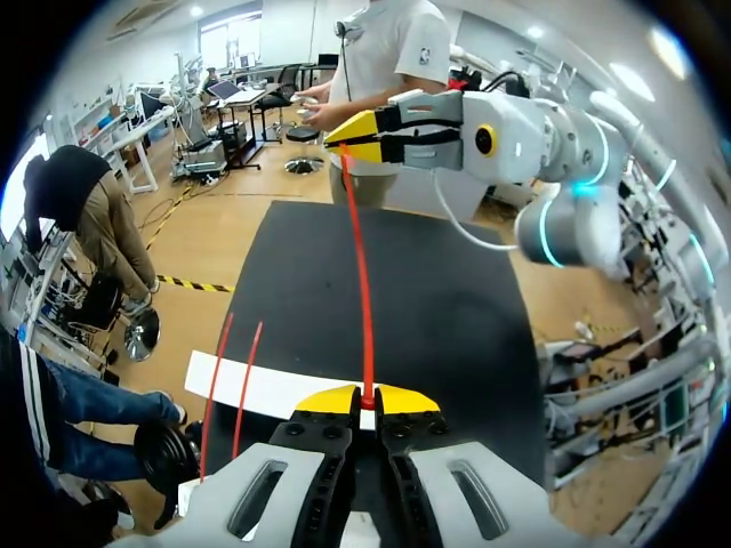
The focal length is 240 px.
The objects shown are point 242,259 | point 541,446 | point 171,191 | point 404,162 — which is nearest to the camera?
point 404,162

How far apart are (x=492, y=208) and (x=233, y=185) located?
2.486 m

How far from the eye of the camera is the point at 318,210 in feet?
2.005

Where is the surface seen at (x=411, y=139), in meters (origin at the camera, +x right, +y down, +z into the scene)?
(0.036, -0.126, 0.185)

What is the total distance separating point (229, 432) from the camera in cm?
30.2

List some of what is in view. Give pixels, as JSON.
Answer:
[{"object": "tape", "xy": [361, 285]}]

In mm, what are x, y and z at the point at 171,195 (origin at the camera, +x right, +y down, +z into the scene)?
(-1981, -863, 1686)

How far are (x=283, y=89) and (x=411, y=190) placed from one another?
1.889 m

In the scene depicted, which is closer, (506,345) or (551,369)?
(506,345)

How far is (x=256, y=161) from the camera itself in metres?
2.074

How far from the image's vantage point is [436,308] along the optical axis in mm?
495

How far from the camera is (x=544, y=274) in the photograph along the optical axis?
1755 mm

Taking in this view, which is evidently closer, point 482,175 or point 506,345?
point 482,175

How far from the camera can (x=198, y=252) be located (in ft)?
4.536

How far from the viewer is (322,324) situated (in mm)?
443

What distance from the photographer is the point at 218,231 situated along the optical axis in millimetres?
1507

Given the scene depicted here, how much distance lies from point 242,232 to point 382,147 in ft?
5.404

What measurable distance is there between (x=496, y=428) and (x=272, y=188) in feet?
6.971
